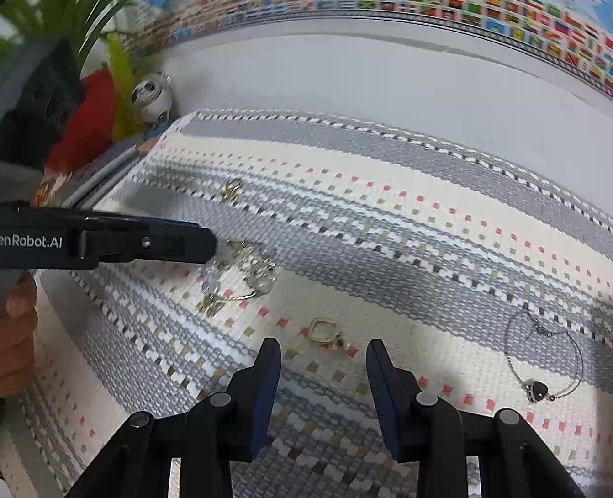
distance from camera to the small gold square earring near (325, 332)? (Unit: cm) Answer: About 13.7 cm.
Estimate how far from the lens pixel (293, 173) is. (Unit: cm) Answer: I'd say 22.6 cm.
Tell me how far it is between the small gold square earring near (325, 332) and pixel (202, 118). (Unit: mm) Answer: I'd say 328 mm.
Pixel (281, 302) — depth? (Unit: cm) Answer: Around 15.1 cm.
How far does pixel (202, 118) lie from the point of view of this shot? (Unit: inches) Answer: Somewhere near 13.0 in.
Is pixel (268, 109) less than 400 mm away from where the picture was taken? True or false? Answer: True
